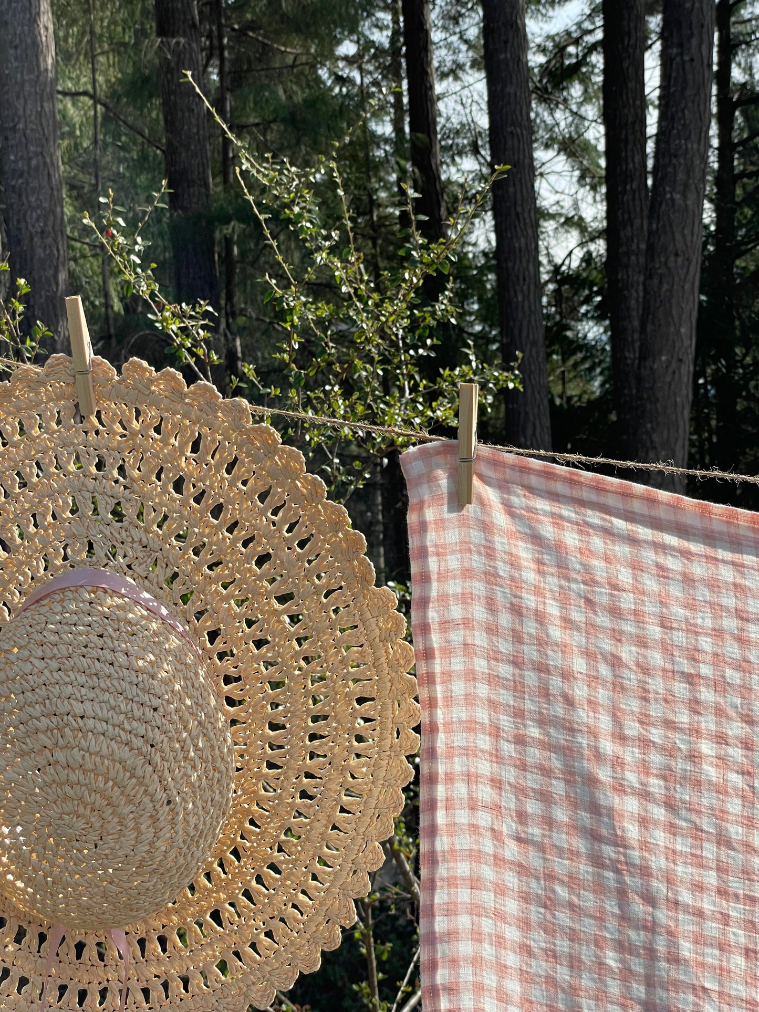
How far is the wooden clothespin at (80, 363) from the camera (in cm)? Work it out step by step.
Edges: (75, 295), (90, 415)
Actual size ≈ 13.3 cm
Apparent size = √((90 - 75)² + (415 - 295)²) = 121 px
Focal length ≈ 970 px
Depth = focal length · actual size / apparent size = 970 · 13.3 / 121 = 106.6 cm
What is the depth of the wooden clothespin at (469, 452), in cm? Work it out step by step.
Edges: (468, 383), (464, 506)
Actual size ≈ 13.3 cm
Apparent size = √((468 - 464)² + (506 - 383)²) = 123 px
Depth = focal length · actual size / apparent size = 970 · 13.3 / 123 = 104.9 cm
